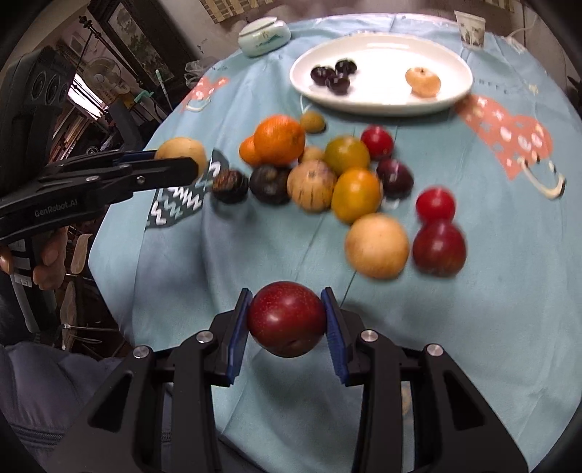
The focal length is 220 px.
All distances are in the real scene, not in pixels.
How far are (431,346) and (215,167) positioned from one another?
0.270 m

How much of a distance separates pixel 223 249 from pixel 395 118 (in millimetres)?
224

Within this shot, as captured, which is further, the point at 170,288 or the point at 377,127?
the point at 170,288

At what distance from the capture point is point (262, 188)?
0.196 metres

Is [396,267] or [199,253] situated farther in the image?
[199,253]

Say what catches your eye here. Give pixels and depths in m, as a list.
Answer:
- dark red plum (286, 318): 0.091 m

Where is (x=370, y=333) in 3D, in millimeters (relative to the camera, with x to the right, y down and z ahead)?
(32, 37, 77)

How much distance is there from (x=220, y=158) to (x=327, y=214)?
16.5cm

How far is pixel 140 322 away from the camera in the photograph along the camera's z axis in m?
0.205

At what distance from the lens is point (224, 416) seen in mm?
138

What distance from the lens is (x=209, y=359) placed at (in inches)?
2.72

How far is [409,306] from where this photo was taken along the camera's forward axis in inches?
5.21

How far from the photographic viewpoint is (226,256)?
20.1cm

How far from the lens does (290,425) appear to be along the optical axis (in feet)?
0.384

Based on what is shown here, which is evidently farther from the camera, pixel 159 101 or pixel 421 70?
pixel 159 101

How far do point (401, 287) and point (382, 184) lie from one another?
8.1cm

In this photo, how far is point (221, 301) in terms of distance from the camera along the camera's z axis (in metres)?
0.180

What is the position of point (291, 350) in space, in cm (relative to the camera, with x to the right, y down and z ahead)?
(0.2, 5.1, 9.3)
